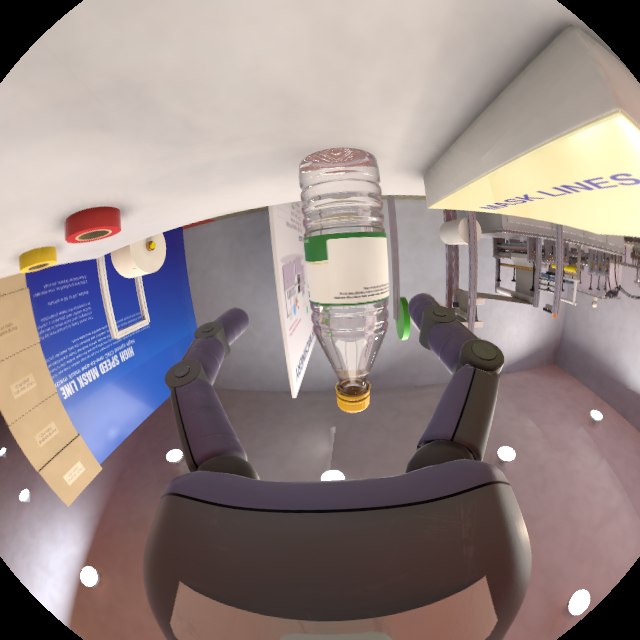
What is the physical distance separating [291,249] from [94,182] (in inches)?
107.25

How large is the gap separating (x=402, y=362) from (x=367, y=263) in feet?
19.16

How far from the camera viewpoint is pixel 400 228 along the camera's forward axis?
4694 mm

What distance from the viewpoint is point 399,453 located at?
365.0 cm

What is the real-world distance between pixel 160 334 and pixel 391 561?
4.10 meters

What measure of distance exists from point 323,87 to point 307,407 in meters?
5.70

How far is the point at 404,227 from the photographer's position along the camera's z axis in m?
4.68

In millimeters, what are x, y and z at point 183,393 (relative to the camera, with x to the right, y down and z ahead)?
(-49, 27, 74)

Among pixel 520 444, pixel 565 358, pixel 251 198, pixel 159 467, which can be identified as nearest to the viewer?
pixel 251 198

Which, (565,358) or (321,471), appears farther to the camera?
(565,358)

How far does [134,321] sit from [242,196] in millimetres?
3516

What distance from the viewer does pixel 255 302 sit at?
5.50 m

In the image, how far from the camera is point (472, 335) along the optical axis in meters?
0.09

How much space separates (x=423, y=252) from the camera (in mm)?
4778

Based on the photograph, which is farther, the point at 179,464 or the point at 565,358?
the point at 565,358

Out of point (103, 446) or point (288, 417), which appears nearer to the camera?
point (103, 446)

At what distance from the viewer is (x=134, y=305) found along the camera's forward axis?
105.59 inches

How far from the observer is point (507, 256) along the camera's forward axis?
140.6cm

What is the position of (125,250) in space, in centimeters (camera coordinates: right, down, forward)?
(-126.2, -45.1, 115.1)

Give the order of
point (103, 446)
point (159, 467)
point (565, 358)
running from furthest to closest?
1. point (565, 358)
2. point (159, 467)
3. point (103, 446)

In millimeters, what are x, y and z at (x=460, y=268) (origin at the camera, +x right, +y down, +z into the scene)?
(3220, -1180, 4764)

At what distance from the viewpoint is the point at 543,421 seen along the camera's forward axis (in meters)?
3.23

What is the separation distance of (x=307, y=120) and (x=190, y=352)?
0.13 m
